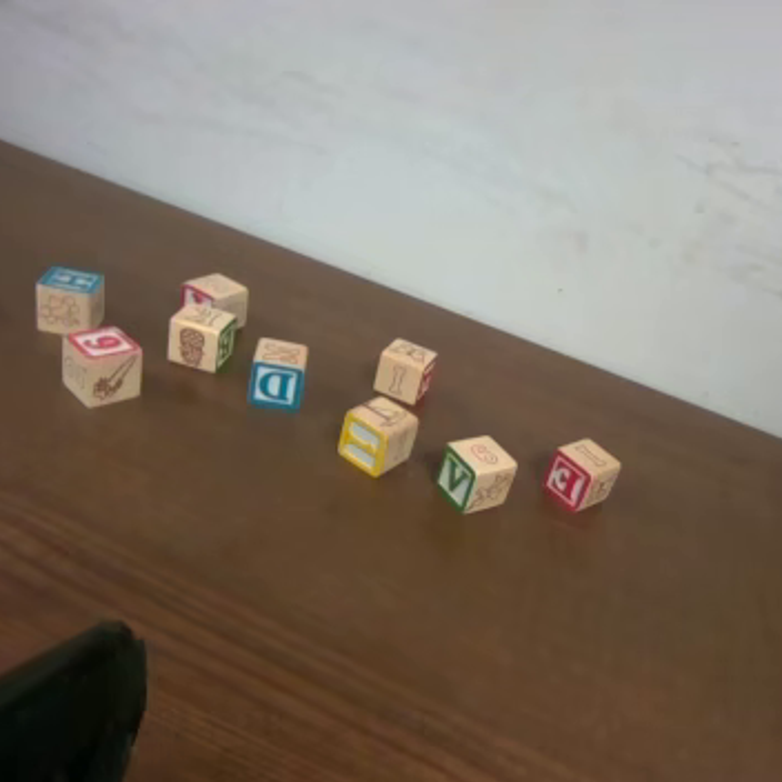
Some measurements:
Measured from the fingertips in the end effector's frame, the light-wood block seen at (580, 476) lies 5 cm right, 15 cm down and 30 cm forward.
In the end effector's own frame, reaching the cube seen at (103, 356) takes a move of 21 cm left, 7 cm down and 28 cm forward.
